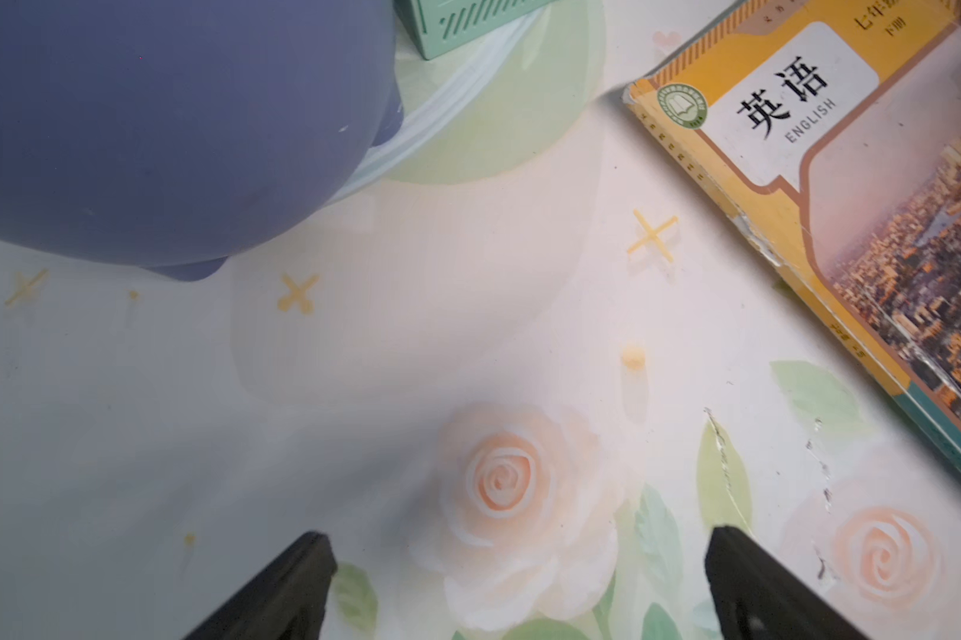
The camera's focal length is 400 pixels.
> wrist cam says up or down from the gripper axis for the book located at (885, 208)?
up
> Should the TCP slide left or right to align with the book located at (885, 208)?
right
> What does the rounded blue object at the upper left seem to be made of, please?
Smooth plastic
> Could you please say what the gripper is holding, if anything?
Nothing, it's empty
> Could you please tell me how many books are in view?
There is one book in view.
